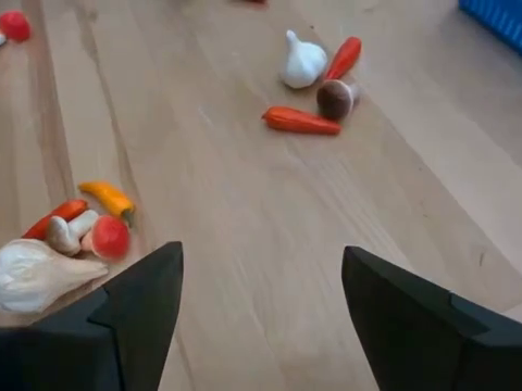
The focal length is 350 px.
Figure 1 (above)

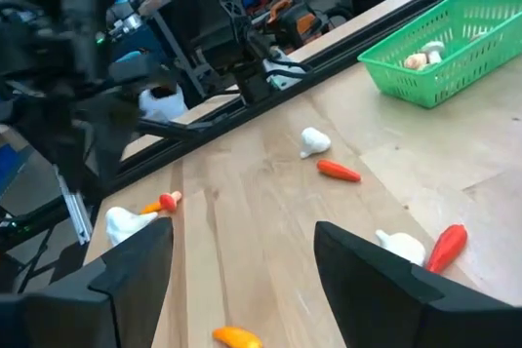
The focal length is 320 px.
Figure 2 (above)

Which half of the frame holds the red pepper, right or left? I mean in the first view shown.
Left

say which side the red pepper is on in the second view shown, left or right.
Right

